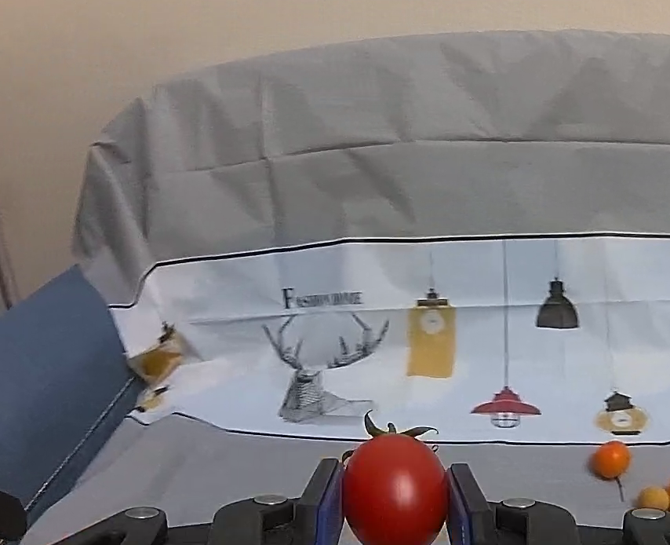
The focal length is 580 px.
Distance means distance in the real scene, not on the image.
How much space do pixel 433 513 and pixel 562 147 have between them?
2.309 feet

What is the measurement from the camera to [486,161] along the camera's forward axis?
744 mm

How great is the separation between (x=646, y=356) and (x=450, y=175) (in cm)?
34.9

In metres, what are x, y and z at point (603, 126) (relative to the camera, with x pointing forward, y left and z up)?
(0.716, -0.353, 0.205)

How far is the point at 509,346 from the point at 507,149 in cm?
26.0

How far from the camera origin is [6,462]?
1.679 feet

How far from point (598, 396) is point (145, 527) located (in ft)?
2.202

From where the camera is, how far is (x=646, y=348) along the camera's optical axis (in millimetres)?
686

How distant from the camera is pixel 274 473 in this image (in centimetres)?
60.9

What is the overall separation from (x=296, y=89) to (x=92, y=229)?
1.227 ft

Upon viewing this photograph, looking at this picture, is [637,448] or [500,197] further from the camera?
[500,197]

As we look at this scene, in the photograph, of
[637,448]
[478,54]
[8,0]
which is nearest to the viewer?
[637,448]

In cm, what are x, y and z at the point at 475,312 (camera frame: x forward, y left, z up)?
(76.6, -18.6, -5.1)

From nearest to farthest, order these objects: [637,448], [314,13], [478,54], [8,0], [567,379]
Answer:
[637,448] < [567,379] < [478,54] < [314,13] < [8,0]

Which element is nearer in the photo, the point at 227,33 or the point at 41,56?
the point at 227,33

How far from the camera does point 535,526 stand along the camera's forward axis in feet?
0.272

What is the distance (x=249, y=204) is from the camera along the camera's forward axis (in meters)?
0.810

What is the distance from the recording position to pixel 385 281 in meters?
0.777

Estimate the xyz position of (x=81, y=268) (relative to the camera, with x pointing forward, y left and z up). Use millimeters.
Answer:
(856, 393, 13)

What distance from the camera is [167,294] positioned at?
814 mm

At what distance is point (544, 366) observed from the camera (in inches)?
27.87

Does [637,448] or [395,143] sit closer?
[637,448]

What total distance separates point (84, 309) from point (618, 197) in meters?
0.734
